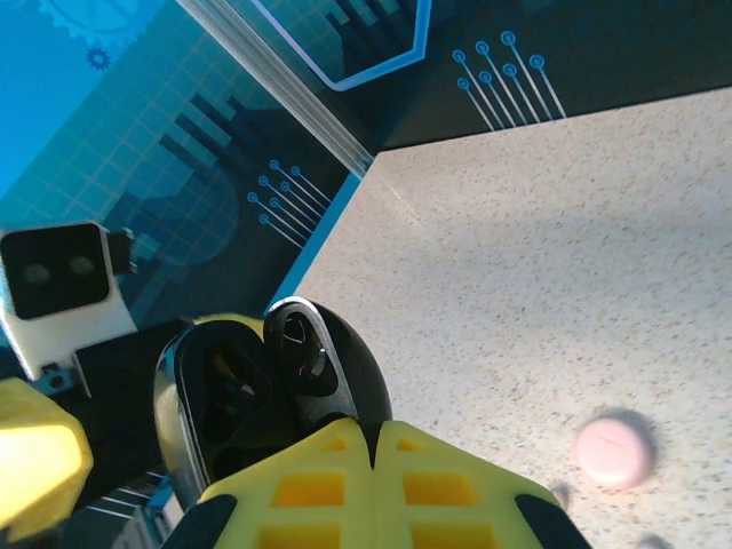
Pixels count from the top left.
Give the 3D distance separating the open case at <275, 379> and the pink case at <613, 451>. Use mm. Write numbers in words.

three hundred two millimetres

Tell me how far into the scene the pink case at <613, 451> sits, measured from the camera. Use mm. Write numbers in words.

three hundred nine millimetres

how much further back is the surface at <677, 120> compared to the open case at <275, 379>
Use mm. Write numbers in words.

three hundred forty-eight millimetres

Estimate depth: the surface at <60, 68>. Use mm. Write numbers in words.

six hundred eleven millimetres

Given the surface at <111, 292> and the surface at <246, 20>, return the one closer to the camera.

the surface at <111, 292>

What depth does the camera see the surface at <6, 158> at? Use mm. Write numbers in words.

five hundred eighty-eight millimetres

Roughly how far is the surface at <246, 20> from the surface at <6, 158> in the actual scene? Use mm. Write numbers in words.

four hundred four millimetres

